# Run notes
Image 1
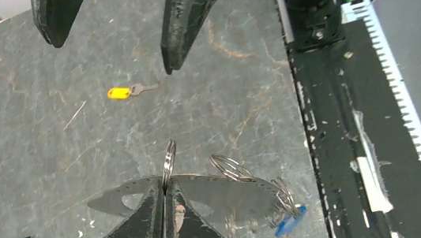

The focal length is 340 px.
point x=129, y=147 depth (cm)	55.1
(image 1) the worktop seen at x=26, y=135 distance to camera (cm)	63.3
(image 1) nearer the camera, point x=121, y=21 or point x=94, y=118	point x=94, y=118
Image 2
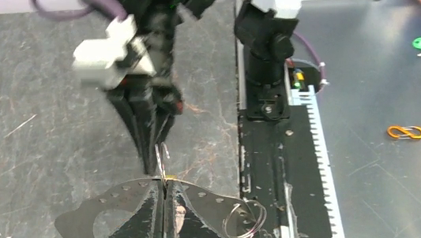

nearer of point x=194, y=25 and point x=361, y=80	point x=361, y=80
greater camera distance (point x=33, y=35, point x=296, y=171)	point x=33, y=35
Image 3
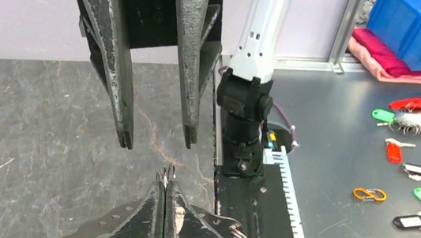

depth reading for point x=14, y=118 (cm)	66.9
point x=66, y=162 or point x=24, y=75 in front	point x=66, y=162
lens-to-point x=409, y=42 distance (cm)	83.0
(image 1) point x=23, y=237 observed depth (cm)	51.9
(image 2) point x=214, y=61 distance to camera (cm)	68.7
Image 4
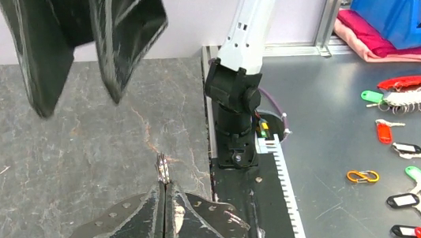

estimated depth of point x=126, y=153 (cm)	61.9
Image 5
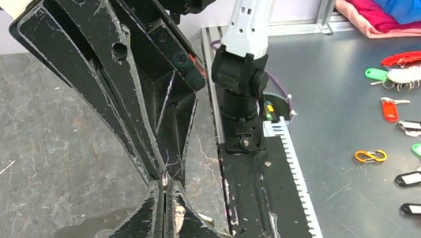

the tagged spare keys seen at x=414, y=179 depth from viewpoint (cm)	57.0
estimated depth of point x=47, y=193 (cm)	53.2
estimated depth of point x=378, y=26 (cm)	83.9
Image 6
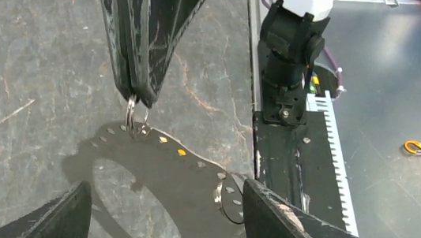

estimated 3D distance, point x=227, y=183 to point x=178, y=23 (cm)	37.3
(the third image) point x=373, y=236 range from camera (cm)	52.6
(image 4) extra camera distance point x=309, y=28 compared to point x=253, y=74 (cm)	33.8
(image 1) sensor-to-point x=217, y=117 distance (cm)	53.4
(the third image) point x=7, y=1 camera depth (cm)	79.2
